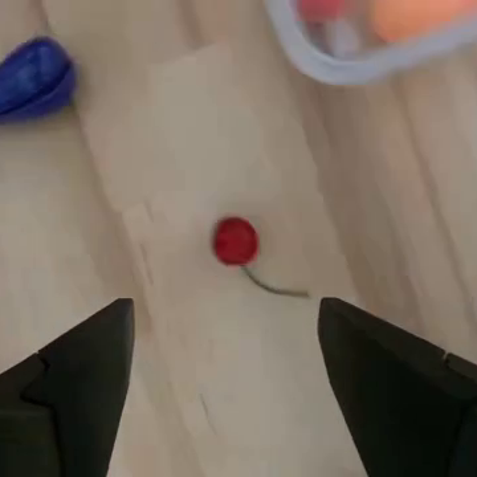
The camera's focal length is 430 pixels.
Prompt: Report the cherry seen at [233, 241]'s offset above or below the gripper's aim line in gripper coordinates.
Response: 0.9 in down

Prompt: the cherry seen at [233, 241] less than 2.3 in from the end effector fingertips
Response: No

